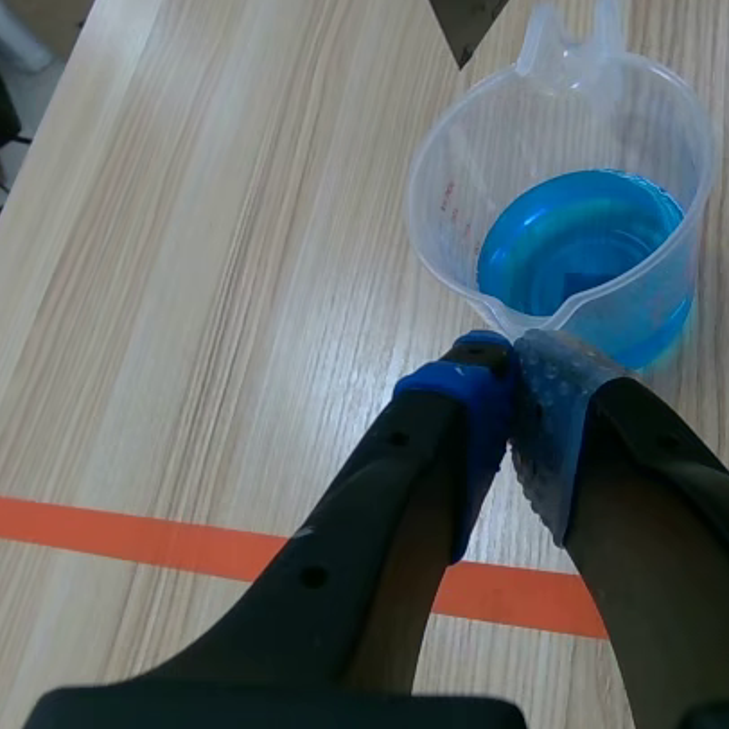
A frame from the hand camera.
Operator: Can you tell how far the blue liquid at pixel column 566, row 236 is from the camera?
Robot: 27 centimeters
